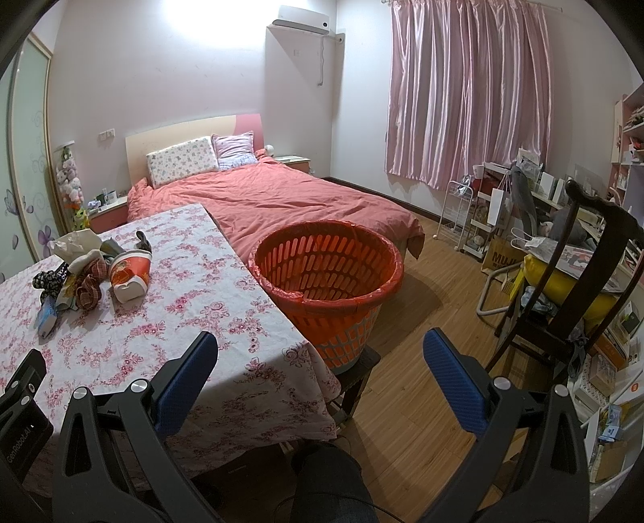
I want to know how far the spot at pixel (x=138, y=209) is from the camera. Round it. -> 136 cm
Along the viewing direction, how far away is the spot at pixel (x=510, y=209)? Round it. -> 143 cm
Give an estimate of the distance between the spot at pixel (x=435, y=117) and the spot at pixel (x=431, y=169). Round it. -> 56 cm
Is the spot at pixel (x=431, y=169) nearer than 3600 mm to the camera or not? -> Yes
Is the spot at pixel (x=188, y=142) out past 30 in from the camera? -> Yes
